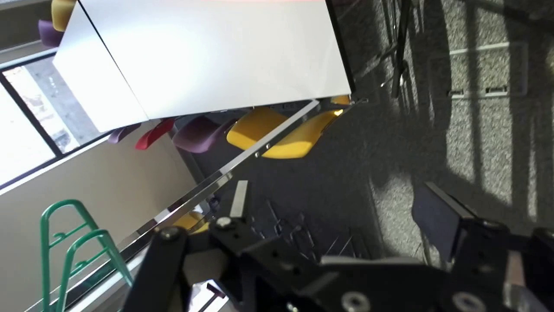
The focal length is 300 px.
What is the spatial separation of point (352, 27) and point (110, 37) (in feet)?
4.235

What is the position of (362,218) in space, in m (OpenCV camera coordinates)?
(0.658, 0.461, 2.167)

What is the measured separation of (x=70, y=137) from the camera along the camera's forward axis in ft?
10.981

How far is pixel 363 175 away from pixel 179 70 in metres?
1.288

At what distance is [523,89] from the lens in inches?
45.03

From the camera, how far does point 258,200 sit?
310.8 cm

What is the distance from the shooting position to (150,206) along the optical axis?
12.178 ft

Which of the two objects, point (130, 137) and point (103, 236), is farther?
point (130, 137)

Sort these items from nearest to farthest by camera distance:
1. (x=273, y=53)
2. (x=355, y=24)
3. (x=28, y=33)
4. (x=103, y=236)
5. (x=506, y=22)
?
(x=103, y=236) → (x=273, y=53) → (x=506, y=22) → (x=355, y=24) → (x=28, y=33)

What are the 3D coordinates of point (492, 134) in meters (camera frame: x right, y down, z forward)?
(0.965, -0.092, 1.301)

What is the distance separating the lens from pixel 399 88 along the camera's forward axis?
133.0 cm

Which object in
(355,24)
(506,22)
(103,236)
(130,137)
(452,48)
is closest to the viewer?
(103,236)

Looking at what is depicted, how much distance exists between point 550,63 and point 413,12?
0.523m

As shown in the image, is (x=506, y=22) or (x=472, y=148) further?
(x=472, y=148)

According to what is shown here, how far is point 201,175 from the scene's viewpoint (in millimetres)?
3868

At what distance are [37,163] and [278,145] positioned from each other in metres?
3.234

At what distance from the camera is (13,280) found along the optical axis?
9.507ft

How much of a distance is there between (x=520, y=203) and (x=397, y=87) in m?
0.796

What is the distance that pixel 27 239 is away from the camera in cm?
295.5

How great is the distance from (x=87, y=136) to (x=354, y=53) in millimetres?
3229

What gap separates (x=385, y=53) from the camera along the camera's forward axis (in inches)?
45.92

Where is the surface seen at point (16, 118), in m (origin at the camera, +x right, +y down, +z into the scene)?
(-2.620, -0.375, 3.033)
